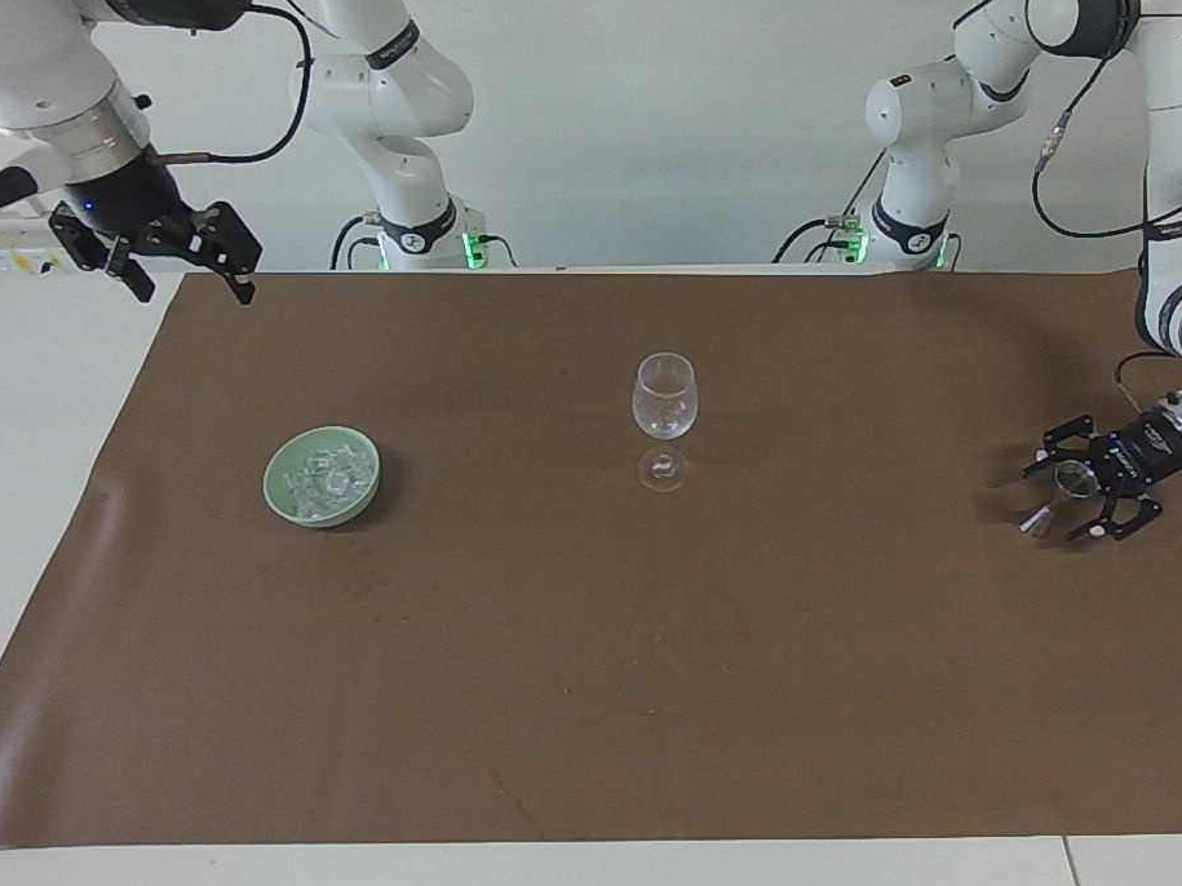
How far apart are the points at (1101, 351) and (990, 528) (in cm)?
38.0
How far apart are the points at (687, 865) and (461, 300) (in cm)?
82.8
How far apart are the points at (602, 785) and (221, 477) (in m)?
0.624
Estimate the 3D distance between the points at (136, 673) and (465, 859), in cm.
42.4
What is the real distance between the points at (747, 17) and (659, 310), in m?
0.732
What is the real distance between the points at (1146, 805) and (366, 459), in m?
0.953
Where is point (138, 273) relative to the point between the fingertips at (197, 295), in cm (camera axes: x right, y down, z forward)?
-4.3, -1.7, -1.6
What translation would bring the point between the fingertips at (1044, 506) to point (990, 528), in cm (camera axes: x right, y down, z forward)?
-5.7, 3.0, 2.4
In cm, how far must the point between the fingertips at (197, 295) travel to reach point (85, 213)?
13.9
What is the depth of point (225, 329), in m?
1.166
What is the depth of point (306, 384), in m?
1.108
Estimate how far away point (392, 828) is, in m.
0.785
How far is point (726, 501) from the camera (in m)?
1.011
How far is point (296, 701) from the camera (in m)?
0.856
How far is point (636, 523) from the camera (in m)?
0.990
